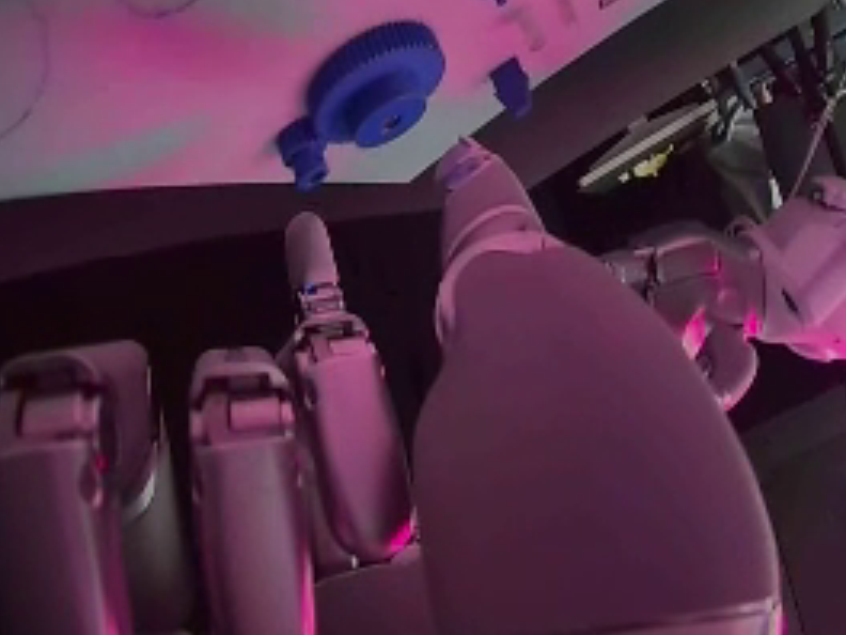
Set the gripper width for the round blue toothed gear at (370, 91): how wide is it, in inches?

2.2 inches

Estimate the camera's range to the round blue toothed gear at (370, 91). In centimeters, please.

16.1 centimeters

